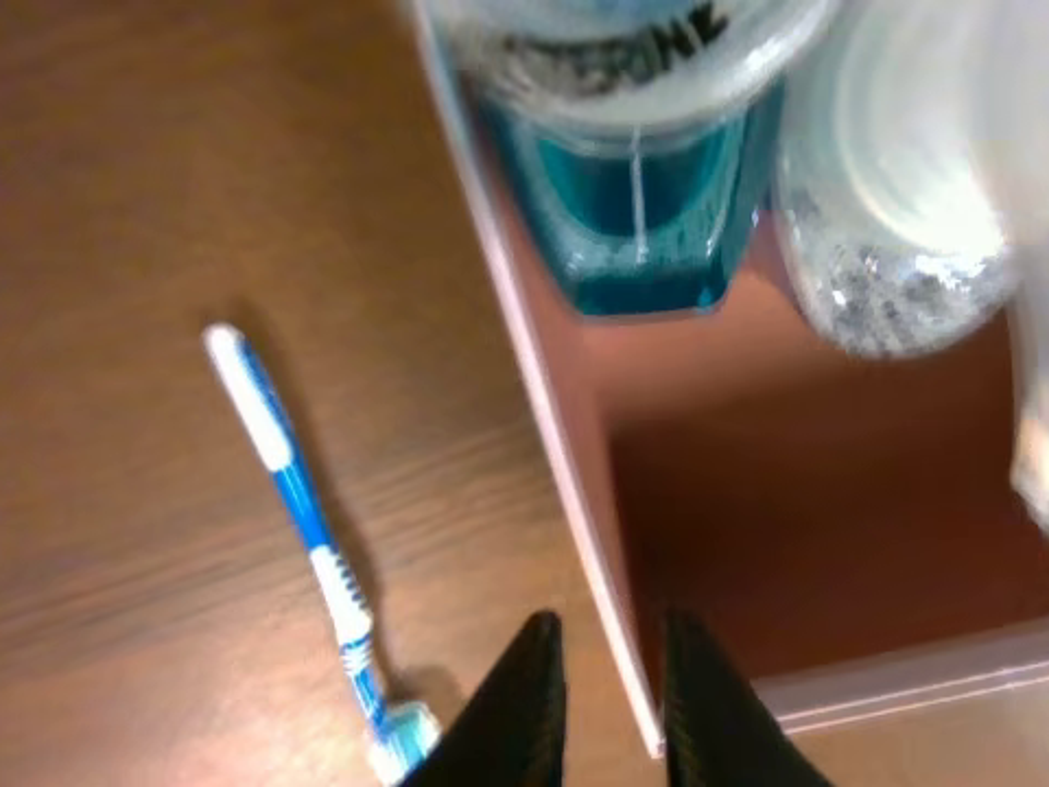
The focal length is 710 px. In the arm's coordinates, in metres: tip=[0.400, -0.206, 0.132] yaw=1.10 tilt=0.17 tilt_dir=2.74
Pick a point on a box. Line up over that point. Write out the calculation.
Box: pixel (790, 501)
Where the gripper would land: (623, 377)
Offset right in the picture: about 0.057 m
Offset up in the picture: about -0.043 m
Picture right, in the arm's axes = (cos(yaw), sin(yaw)) = (cos(1.10), sin(1.10)) = (0.454, 0.891)
Picture up, in the arm's axes = (-sin(yaw), cos(yaw)) = (-0.891, 0.454)
Move = offset right * picture right + offset up * picture up = 0.057 * (0.454, 0.891) + (-0.043) * (-0.891, 0.454) = (0.064, 0.031) m
Goal = tip + move = (0.400, -0.206) + (0.064, 0.031) = (0.464, -0.175) m
Distance to move = sqrt(0.064^2 + 0.031^2) = 0.071 m
Lined up already (within 0.02 m)? 0.071 >= 0.02, so no
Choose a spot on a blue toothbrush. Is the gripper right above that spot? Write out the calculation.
Blue toothbrush: pixel (407, 729)
Where the gripper would land: (623, 377)
Offset right in the picture: about -0.080 m
Offset up in the picture: about -0.137 m
Picture right, in the arm's axes = (cos(yaw), sin(yaw)) = (cos(1.10), sin(1.10)) = (0.454, 0.891)
Picture up, in the arm's axes = (-sin(yaw), cos(yaw)) = (-0.891, 0.454)
Move = offset right * picture right + offset up * picture up = -0.080 * (0.454, 0.891) + (-0.137) * (-0.891, 0.454) = (0.086, -0.133) m
Goal = tip + move = (0.400, -0.206) + (0.086, -0.133) = (0.486, -0.339) m
Distance to move = sqrt(0.086^2 + (-0.133)^2) = 0.158 m
Lined up (within 0.02 m)? 0.158 >= 0.02, so no
